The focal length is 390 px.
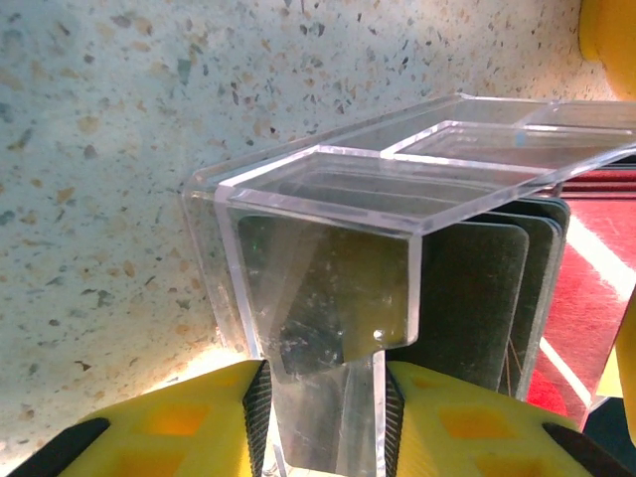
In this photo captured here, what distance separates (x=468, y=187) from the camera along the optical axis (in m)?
0.07

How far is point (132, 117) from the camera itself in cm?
6.9

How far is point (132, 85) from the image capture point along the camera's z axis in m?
0.07

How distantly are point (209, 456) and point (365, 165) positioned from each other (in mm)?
62

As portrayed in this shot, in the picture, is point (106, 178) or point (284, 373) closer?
point (106, 178)

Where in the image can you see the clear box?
(318, 189)

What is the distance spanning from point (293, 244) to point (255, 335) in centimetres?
3.1

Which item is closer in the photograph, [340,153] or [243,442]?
[243,442]

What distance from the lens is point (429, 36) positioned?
0.11 metres

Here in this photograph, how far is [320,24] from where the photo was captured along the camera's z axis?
0.283 ft

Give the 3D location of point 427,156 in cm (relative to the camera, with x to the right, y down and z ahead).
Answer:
(2.5, -1.8, 8.7)

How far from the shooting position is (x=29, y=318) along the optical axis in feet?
0.23

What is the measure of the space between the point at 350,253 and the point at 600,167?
0.183 ft

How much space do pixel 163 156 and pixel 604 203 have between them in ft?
0.29

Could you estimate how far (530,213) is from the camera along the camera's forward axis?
75mm

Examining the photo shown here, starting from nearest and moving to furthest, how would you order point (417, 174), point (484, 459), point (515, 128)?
point (484, 459), point (417, 174), point (515, 128)

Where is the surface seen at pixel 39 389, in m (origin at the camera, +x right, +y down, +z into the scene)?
(-0.055, 0.030, 0.075)

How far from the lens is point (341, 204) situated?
70 millimetres
